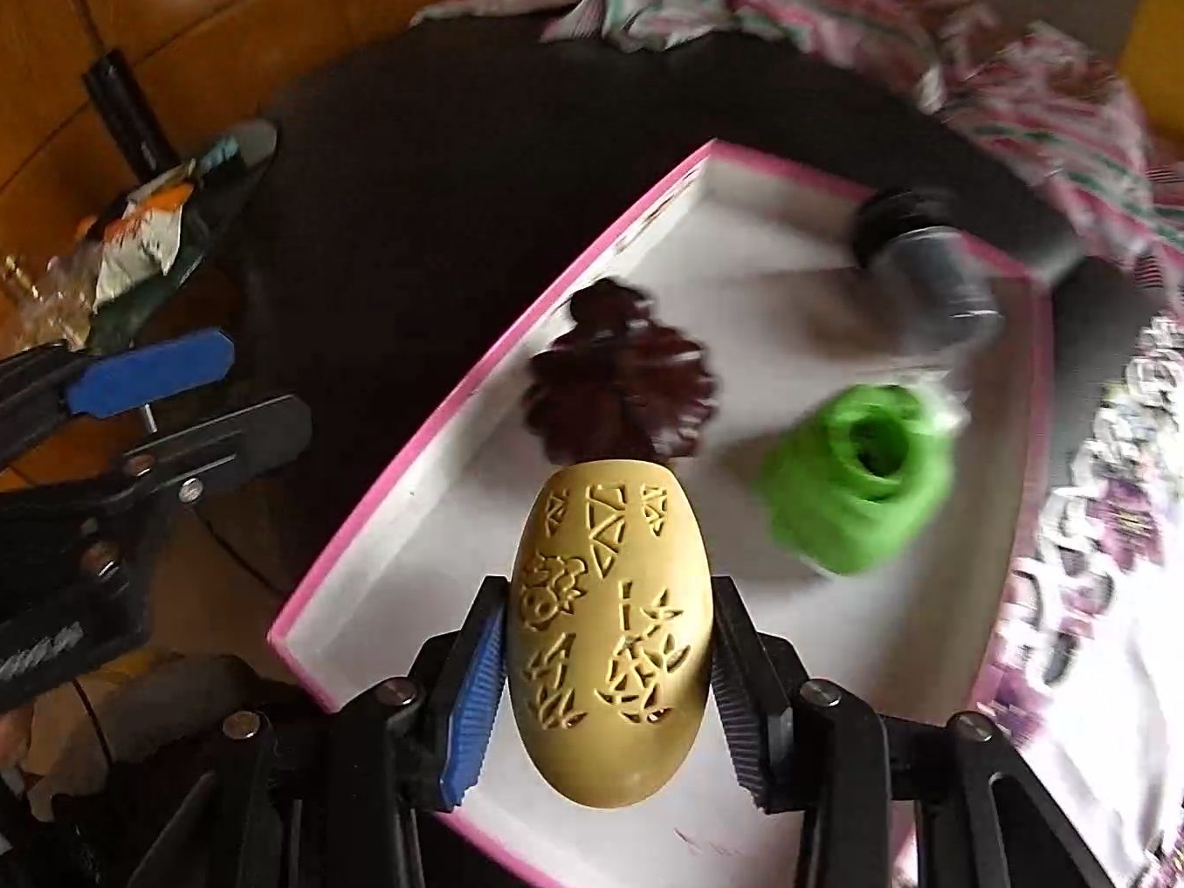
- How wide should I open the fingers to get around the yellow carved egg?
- around 4 cm
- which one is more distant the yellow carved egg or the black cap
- the black cap
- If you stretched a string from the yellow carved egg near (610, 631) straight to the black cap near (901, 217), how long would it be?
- around 19 cm
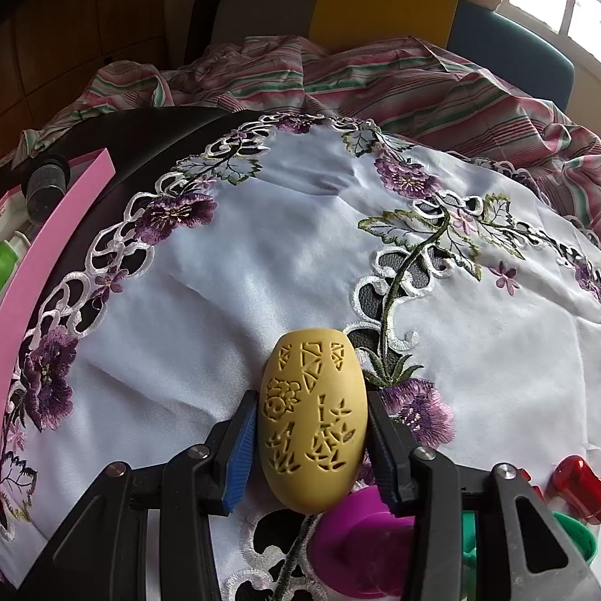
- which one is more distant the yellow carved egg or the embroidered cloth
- the embroidered cloth
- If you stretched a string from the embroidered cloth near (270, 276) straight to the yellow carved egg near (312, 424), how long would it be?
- around 9 cm
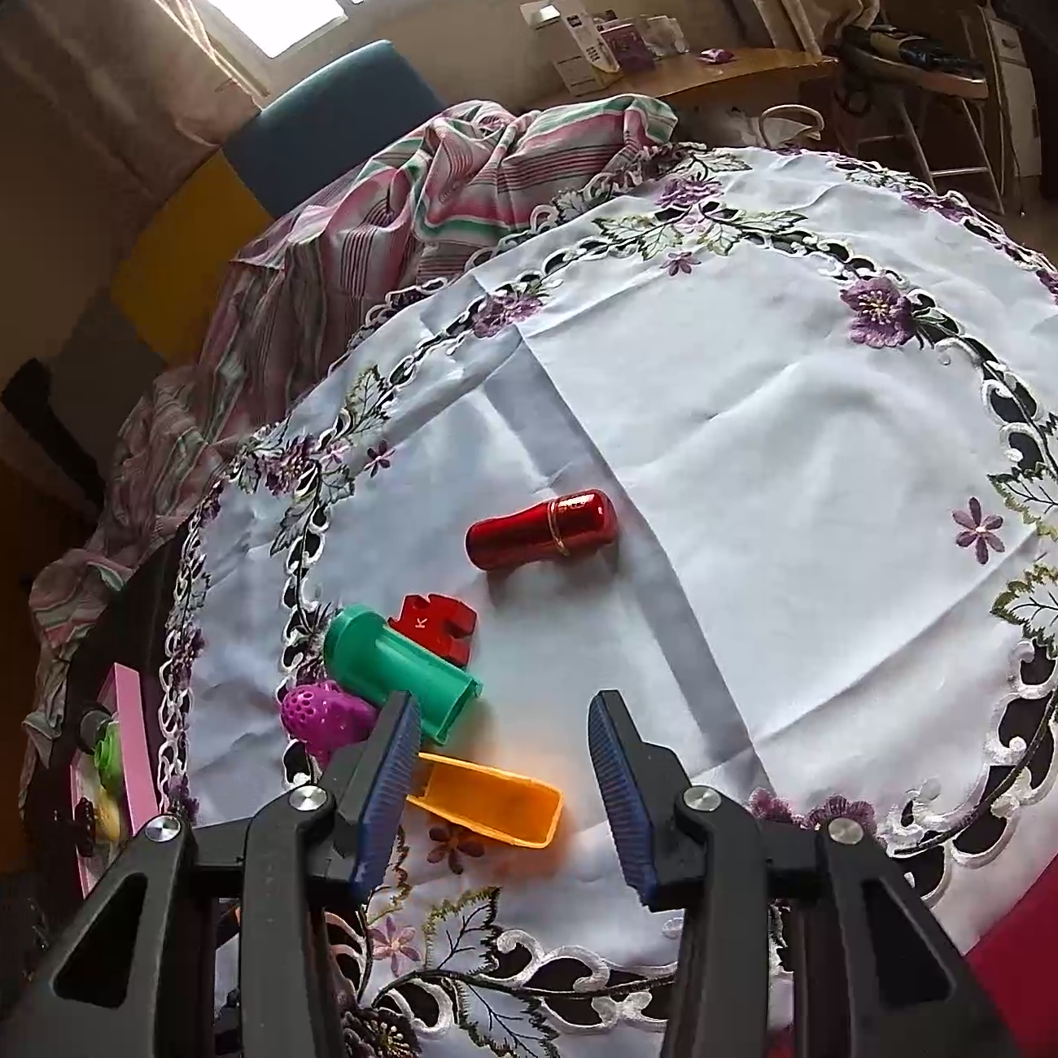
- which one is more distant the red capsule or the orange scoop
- the red capsule
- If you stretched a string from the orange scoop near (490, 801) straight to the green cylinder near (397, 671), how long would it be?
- around 7 cm
